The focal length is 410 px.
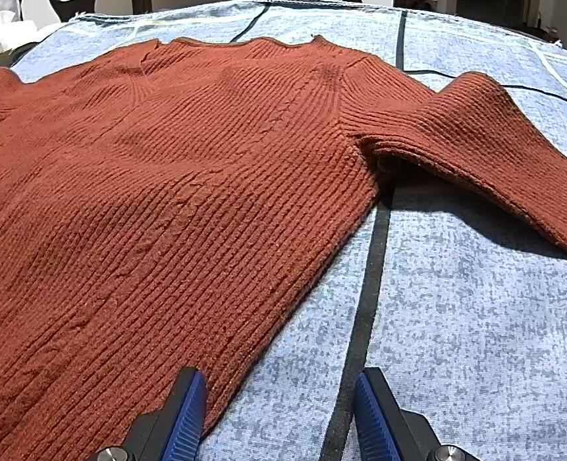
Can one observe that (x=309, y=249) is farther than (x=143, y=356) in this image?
Yes

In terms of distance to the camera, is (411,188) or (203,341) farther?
(411,188)

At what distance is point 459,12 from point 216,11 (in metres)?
3.340

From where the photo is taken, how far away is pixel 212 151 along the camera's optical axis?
21.0 cm

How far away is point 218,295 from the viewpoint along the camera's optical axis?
0.140 metres

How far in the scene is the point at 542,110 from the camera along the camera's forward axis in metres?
0.243

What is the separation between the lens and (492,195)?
6.19 inches

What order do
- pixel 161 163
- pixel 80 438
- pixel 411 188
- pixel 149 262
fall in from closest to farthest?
pixel 80 438
pixel 149 262
pixel 411 188
pixel 161 163

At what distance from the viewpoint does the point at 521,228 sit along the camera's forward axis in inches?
6.29

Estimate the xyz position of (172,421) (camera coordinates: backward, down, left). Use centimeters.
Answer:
(-8.7, 4.5, 2.7)

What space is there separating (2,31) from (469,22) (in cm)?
71.7

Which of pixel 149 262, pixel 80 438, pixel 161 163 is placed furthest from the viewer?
pixel 161 163

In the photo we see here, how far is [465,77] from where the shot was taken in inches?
7.91

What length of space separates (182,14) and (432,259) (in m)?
0.461

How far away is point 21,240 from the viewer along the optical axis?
168 mm

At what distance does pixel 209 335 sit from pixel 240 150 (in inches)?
4.23

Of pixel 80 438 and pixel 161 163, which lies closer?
pixel 80 438

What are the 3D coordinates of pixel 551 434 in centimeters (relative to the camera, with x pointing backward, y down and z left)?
(-9.5, 6.1, -8.6)

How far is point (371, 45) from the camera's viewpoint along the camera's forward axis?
0.340 m

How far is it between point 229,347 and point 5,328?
9.7 centimetres

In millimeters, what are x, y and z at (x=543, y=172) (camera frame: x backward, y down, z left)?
(-179, -34, -135)

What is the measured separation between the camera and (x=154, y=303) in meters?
0.139

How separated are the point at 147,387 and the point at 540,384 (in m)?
0.130
